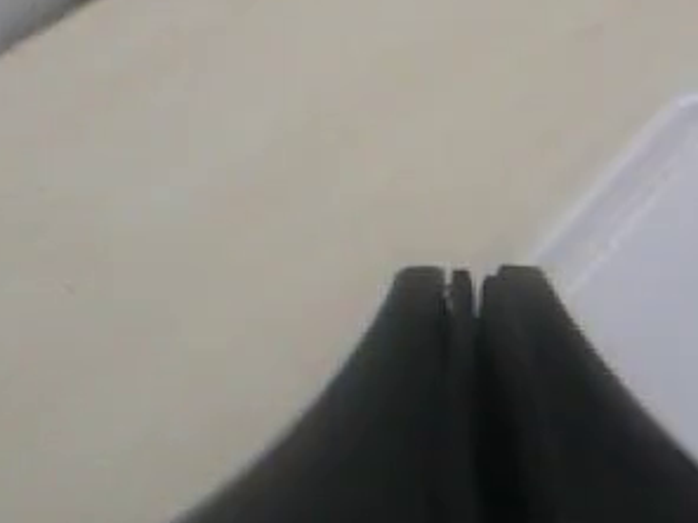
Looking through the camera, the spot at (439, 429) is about 85 mm away.
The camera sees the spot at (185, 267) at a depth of 439 mm.
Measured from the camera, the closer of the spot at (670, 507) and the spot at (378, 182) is the spot at (670, 507).
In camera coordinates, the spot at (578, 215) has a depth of 430 mm.
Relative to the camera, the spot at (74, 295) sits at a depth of 436 mm.
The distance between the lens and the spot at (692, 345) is 397 mm.
